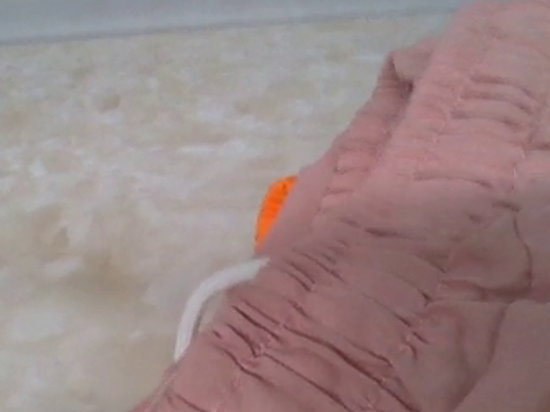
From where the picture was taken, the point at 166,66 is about 394 millimetres away.
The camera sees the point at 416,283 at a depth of 104 millimetres.
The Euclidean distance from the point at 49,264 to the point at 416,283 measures 205 millimetres.
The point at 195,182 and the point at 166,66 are 117 millimetres apart.
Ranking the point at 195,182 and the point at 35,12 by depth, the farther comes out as the point at 35,12.
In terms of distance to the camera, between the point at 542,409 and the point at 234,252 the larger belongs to the point at 234,252.
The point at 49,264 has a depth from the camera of 270 millimetres.
